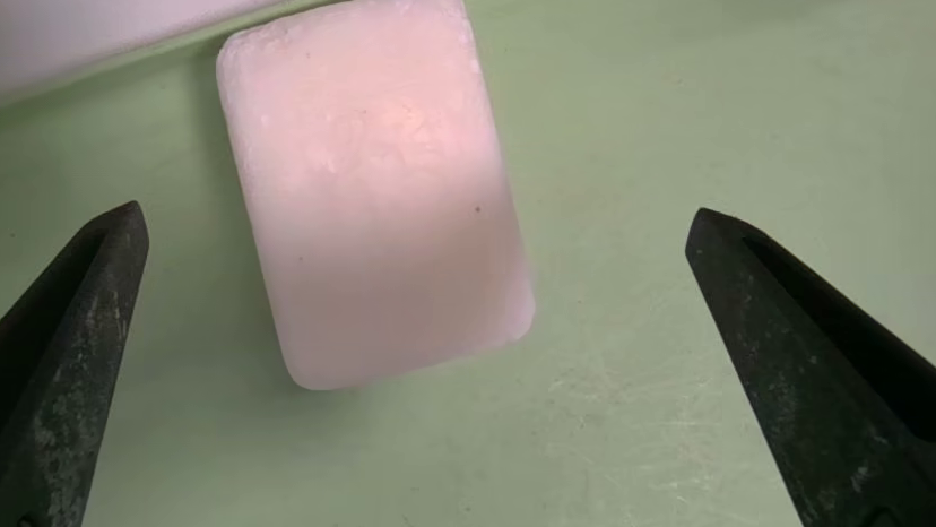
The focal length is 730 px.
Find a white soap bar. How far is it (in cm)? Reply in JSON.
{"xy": [353, 86], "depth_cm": 16.6}
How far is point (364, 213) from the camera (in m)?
0.17
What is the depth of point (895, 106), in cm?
20.0
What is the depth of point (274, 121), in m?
0.17
